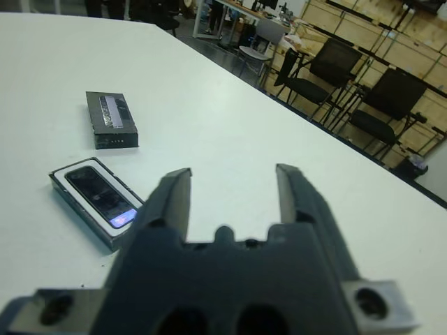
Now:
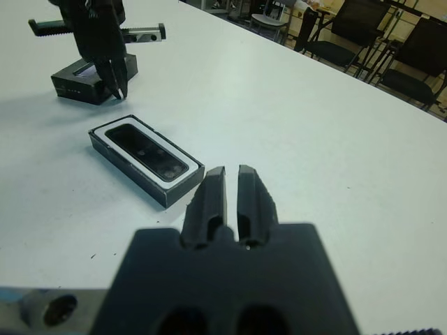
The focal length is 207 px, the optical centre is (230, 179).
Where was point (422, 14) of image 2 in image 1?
[390, 64]
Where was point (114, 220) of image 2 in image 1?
[60, 263]
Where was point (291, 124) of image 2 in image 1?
[248, 169]
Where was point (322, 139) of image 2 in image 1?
[273, 186]
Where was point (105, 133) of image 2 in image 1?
[65, 176]
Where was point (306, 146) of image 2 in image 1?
[258, 193]
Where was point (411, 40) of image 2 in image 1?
[379, 87]
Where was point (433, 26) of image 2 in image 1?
[398, 76]
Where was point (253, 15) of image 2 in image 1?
[240, 47]
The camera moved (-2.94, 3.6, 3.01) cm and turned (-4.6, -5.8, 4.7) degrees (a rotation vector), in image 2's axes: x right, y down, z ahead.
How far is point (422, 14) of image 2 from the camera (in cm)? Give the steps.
Same point in image 1: (390, 64)
Lens distortion: too large to triangulate
Depth ≈ 181.4 cm
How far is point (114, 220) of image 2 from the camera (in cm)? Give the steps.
Same point in image 1: (60, 263)
Lens distortion: small
Corrected for the turn = (60, 263) rotated by (4.6, 5.8, -4.7) degrees = (103, 251)
Parallax in y = 251 - 220 = 31 px
Pixels from centre = 251 - 179 = 72 px
Depth = (focal length · move down - pixels from centre · move ahead) / parallax = (207 · 3.6 - 72 · 3.01) / 31 = (745.2 - 216.72) / 31 = 528.48 / 31 = 17.0 cm
